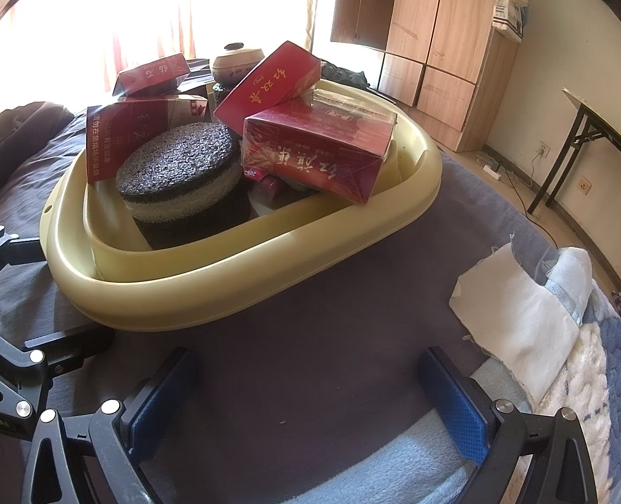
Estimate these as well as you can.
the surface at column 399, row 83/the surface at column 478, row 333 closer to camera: The surface at column 478, row 333.
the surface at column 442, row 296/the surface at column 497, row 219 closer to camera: The surface at column 442, row 296.
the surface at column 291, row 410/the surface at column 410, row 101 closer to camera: The surface at column 291, row 410.
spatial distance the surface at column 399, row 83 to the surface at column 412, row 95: 12.9 centimetres.
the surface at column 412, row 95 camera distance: 133.2 centimetres.
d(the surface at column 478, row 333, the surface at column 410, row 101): 166.0 centimetres.
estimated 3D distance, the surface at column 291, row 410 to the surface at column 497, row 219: 18.7 centimetres.
